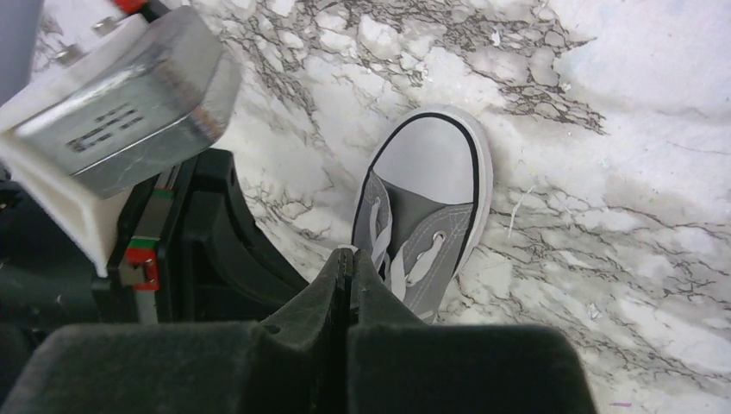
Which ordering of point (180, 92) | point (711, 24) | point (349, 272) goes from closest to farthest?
point (180, 92) → point (349, 272) → point (711, 24)

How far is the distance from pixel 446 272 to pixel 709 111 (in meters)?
0.177

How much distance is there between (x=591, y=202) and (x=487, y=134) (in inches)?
3.15

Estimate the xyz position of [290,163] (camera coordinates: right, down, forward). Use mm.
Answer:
(-66, -39, 319)

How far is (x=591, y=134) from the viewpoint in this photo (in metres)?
0.235

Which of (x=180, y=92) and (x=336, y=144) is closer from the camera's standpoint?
(x=180, y=92)

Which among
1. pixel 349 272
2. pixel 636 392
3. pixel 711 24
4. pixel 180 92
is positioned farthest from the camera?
pixel 636 392

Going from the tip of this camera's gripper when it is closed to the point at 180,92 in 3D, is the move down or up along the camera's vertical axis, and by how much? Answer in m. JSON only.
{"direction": "up", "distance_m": 0.045}

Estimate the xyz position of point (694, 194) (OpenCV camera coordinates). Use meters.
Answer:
(0.194, -0.009, 0.219)

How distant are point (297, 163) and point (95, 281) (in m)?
0.212

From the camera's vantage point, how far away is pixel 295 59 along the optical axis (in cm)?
30.5

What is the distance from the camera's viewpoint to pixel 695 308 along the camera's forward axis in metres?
0.226

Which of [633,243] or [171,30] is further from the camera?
[633,243]

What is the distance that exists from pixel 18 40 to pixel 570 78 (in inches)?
23.07

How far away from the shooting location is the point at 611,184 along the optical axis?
0.769ft

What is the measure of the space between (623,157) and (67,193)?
10.78 inches

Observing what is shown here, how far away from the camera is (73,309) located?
13.3cm

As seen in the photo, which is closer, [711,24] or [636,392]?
[711,24]

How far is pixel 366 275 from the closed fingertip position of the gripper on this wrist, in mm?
39

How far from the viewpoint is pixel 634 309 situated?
238 millimetres

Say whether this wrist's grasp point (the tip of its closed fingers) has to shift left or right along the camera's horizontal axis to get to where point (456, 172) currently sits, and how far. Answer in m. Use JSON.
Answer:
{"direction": "right", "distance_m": 0.059}

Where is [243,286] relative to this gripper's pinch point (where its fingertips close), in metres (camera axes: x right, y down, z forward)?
(-0.045, 0.013, 0.002)

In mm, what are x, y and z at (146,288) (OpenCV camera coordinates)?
(-72, 26, 121)

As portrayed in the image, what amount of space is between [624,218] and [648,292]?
0.050m

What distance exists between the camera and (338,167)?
0.995 ft

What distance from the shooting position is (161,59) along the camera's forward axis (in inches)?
3.17

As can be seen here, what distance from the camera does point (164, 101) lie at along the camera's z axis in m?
0.085
